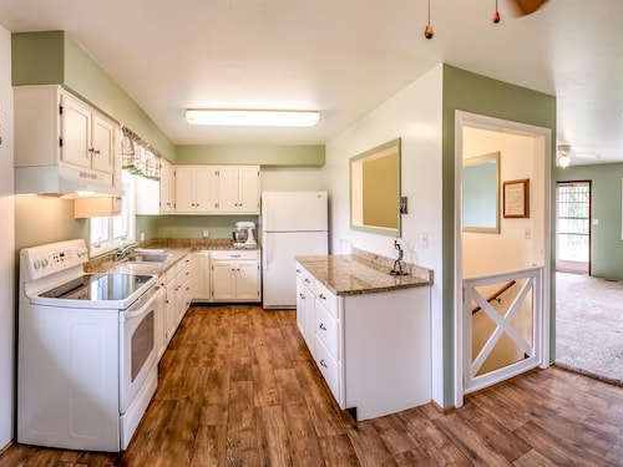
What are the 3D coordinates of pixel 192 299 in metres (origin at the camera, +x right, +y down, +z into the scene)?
(-1.74, 0.96, 4.38)

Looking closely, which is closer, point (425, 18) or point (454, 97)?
point (425, 18)

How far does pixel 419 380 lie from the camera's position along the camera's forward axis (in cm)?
227

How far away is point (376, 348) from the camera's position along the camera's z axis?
216 centimetres

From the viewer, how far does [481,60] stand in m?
2.15

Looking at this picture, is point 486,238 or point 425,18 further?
point 486,238

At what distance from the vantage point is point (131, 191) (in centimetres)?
387

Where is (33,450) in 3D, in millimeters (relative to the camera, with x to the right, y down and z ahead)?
(-1618, 1256, 1704)

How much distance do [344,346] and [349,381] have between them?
24 centimetres

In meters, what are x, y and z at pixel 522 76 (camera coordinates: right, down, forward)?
(1.57, -1.18, 2.40)

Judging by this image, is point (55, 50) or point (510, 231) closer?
point (55, 50)

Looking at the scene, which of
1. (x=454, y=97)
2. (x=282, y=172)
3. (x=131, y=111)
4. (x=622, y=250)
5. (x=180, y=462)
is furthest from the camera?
(x=622, y=250)

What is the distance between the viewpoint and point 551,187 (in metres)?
2.77

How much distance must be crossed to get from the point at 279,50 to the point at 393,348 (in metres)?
2.16

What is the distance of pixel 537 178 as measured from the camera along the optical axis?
2.78 meters

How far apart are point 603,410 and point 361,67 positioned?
2939 millimetres

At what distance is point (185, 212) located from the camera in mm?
4577

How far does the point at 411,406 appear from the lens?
224 centimetres

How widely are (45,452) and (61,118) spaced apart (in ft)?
6.35

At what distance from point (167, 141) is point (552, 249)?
14.9ft

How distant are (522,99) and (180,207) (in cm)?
426

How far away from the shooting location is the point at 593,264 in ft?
22.6

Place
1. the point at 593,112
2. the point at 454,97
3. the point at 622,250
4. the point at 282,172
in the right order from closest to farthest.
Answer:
the point at 454,97, the point at 593,112, the point at 282,172, the point at 622,250
